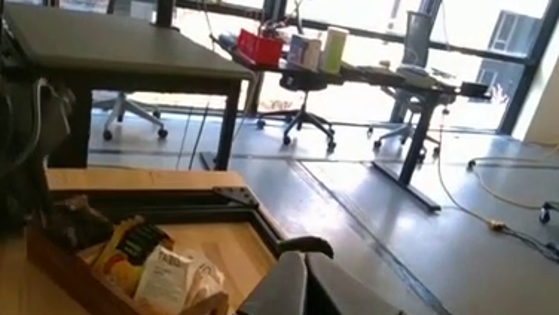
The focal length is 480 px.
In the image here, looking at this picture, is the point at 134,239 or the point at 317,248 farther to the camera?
the point at 317,248

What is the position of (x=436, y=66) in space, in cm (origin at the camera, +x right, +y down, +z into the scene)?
(147.6, -85.5, 467.3)

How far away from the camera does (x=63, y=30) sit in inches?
41.79

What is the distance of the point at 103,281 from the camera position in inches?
18.35

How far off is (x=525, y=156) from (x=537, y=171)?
0.44m

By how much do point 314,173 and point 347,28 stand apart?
1.47 meters

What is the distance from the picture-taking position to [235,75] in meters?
1.06

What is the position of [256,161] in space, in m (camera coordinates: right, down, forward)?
(-0.160, 0.030, 3.298)

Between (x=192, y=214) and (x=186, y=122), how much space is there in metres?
2.93

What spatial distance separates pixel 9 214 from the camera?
1.899 ft

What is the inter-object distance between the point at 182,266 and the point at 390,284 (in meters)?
1.92

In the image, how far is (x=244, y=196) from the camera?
76.8 cm

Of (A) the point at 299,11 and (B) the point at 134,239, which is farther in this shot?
(A) the point at 299,11

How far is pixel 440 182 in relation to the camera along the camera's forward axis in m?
3.61

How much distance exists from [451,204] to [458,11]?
2.14 m

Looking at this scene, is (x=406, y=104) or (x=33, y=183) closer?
(x=33, y=183)

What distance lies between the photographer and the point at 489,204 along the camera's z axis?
3.38m

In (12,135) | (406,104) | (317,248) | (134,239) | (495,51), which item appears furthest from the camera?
(495,51)

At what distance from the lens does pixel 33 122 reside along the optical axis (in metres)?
0.41

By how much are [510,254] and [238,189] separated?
96.20 inches

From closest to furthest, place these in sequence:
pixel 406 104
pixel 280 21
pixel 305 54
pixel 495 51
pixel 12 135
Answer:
pixel 12 135
pixel 305 54
pixel 280 21
pixel 406 104
pixel 495 51

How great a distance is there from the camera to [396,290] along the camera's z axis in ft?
7.18

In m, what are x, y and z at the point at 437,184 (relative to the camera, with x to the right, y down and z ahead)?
(1.143, 0.205, 3.531)
